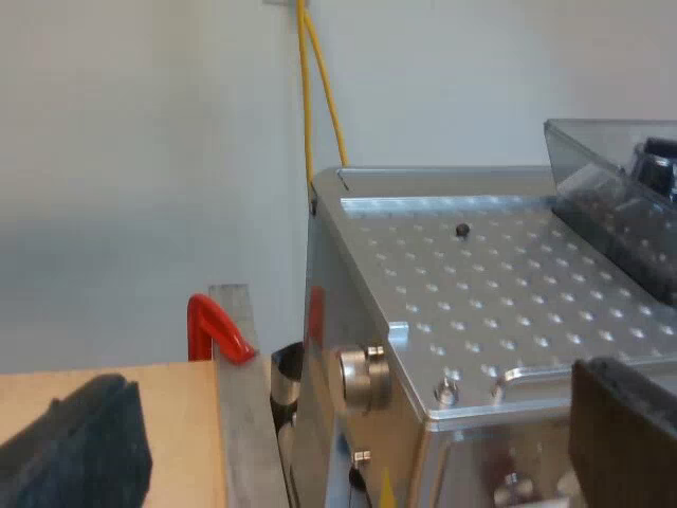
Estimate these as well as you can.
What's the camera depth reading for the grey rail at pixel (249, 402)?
63 cm

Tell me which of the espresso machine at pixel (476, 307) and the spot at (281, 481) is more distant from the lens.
The spot at (281, 481)

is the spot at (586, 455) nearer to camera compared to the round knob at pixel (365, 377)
Yes

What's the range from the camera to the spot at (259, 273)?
103 cm

